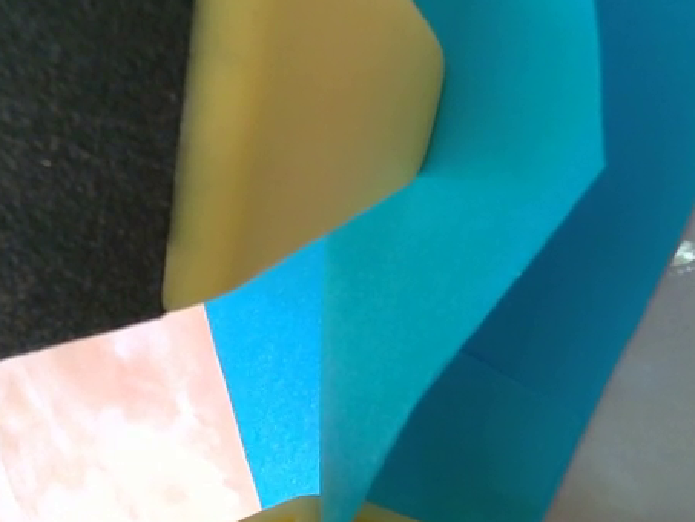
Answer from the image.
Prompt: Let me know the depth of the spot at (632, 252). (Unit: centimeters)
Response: Somewhere near 8.3 cm.

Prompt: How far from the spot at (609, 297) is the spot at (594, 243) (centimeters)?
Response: The distance is about 0.8 cm.

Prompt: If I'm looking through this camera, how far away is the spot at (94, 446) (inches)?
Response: 6.3 in or so.

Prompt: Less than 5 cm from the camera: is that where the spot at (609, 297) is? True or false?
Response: False

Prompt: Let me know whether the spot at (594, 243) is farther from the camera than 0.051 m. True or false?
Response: True

